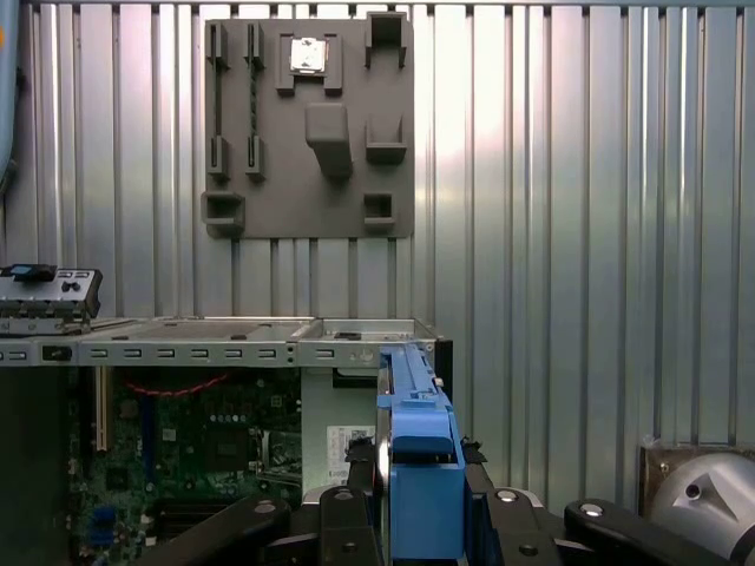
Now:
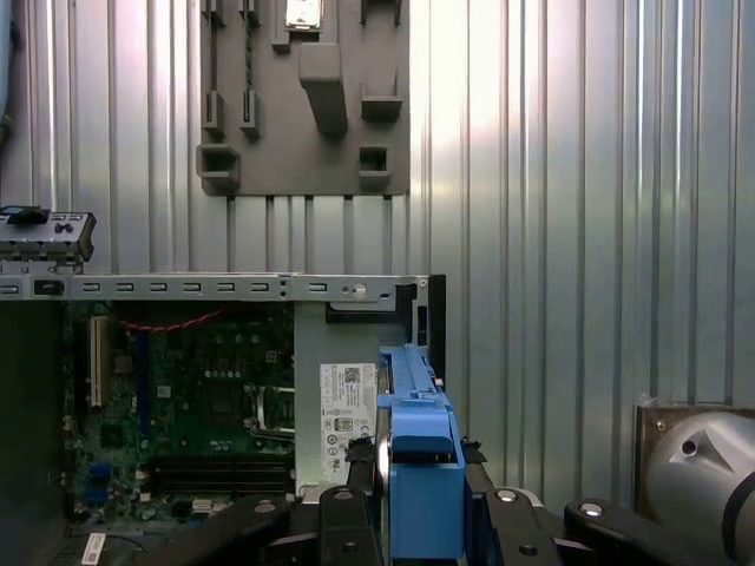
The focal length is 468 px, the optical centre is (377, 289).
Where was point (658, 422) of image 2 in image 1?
[662, 464]
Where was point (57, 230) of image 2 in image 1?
[64, 288]
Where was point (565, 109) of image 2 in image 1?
[569, 150]
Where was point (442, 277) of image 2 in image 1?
[449, 343]
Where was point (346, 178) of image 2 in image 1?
[350, 222]
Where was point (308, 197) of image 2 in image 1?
[312, 239]
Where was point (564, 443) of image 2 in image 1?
[568, 484]
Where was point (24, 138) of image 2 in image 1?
[28, 180]
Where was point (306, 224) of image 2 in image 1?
[310, 265]
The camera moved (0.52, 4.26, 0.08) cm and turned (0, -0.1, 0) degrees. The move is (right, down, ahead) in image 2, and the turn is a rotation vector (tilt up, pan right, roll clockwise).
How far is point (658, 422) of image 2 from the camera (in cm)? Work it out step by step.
Same point in image 1: (662, 464)
Lens distortion: small
Corrected for the turn = (662, 464) rotated by (0, 0.1, 0) degrees = (663, 464)
Shift in y = 464 - 422 = 42 px
Pixels from centre = 464 - 289 = 175 px
Depth = (focal length * move down - pixels from centre * move ahead) / shift = (468 * 4.26 - 175 * 0.08) / 42 = (1993.68 - 14) / 42 = 1979.68 / 42 = 47.1 cm
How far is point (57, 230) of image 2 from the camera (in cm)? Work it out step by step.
Same point in image 1: (64, 288)
Lens distortion: small
Corrected for the turn = (64, 288) rotated by (0, 0.1, 0) degrees = (65, 288)
Shift in y = 288 - 230 = 58 px
Pixels from centre = 288 - 289 = -1 px
Depth = (focal length * move down - pixels from centre * move ahead) / shift = (468 * 4.26 - (-1) * 0.08) / 58 = (1993.68 - (-0.08)) / 58 = 1993.76 / 58 = 34.4 cm
